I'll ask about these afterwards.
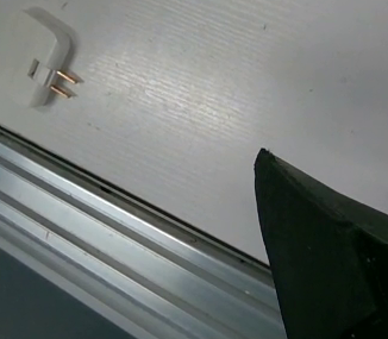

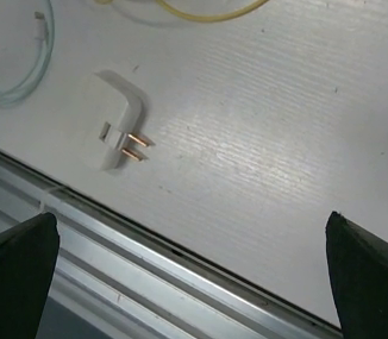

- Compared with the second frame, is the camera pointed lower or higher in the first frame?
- Lower.
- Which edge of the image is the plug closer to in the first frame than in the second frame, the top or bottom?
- Top.
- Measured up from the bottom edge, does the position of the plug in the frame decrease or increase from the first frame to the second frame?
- Decrease.
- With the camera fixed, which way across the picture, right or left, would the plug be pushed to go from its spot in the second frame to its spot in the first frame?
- Left.
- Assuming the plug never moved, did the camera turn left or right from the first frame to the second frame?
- Left.
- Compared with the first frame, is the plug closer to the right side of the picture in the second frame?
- Yes.
